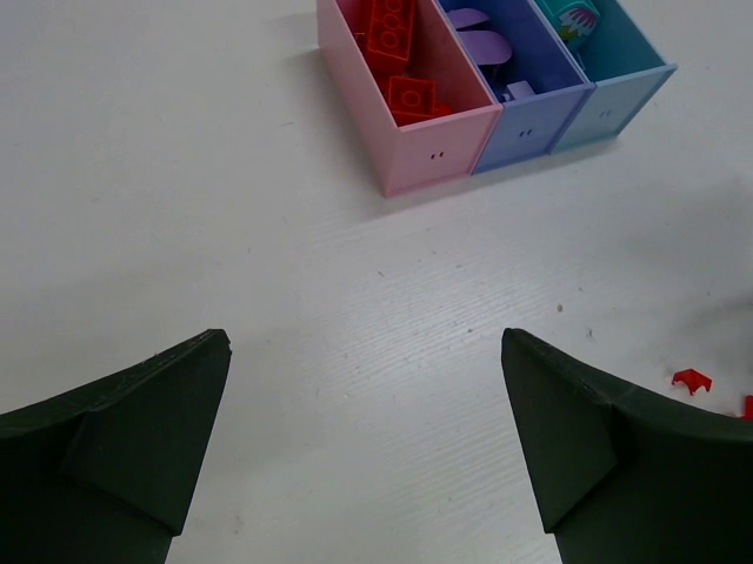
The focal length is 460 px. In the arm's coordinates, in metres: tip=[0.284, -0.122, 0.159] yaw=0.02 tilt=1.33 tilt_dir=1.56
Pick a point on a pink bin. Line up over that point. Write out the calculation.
Pink bin: pixel (417, 155)
Going straight down, the gripper lands at: (346, 418)
Offset right in the image ≈ 0.042 m
Offset up in the image ≈ 0.167 m
Image right, in the arm's axes = (cos(yaw), sin(yaw)) = (cos(0.02), sin(0.02)) = (1.000, 0.020)
Image up, in the arm's axes = (-sin(yaw), cos(yaw)) = (-0.020, 1.000)
Move = offset right × image right + offset up × image up = 0.042 × (1.000, 0.020) + 0.167 × (-0.020, 1.000) = (0.039, 0.168) m
Target = tip + move = (0.284, -0.122) + (0.039, 0.168) = (0.323, 0.046) m
Length of the move = √(0.039² + 0.168²) = 0.172 m
Lined up to begin with (within 0.02 m)? 0.172 ≥ 0.02, so no
